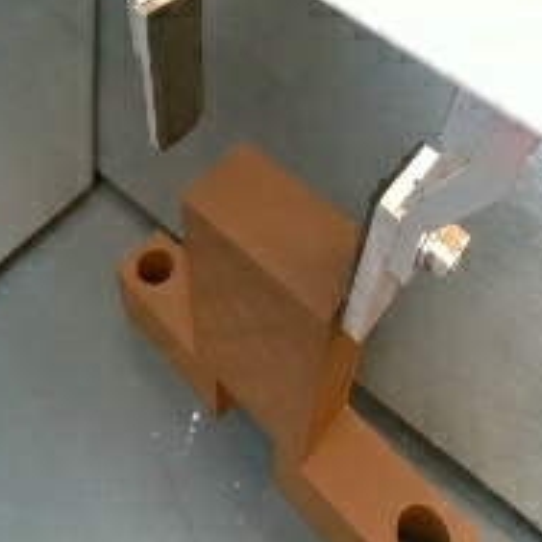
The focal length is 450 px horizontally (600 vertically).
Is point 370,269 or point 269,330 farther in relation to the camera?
point 269,330

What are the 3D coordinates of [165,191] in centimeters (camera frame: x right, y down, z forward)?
(-6.5, -3.6, 27.5)

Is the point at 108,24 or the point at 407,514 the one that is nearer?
the point at 407,514

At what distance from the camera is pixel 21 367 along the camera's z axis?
0.734 ft

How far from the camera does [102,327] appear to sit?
24.1 cm

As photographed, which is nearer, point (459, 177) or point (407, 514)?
point (459, 177)

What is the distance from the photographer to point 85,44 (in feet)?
0.96

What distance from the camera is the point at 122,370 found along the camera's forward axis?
0.23m

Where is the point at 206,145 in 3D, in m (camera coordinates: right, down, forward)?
(-0.038, -0.055, 0.264)

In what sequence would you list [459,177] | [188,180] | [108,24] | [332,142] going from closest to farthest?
[459,177] < [332,142] < [188,180] < [108,24]

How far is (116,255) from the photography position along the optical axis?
0.27 metres

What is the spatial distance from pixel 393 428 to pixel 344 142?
10.8 cm

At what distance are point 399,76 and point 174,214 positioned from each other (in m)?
0.14

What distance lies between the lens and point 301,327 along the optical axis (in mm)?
131

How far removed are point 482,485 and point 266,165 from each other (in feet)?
0.49

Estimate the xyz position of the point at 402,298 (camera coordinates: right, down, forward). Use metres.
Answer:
(0.061, 0.010, 0.216)

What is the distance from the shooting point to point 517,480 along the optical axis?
194mm

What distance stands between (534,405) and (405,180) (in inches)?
5.00

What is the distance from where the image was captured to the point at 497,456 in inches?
7.79

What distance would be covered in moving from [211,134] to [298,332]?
0.15 m

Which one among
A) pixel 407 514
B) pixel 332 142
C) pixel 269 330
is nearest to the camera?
pixel 269 330

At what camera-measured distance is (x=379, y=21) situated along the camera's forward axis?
0.250 feet

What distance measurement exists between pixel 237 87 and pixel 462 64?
0.20m
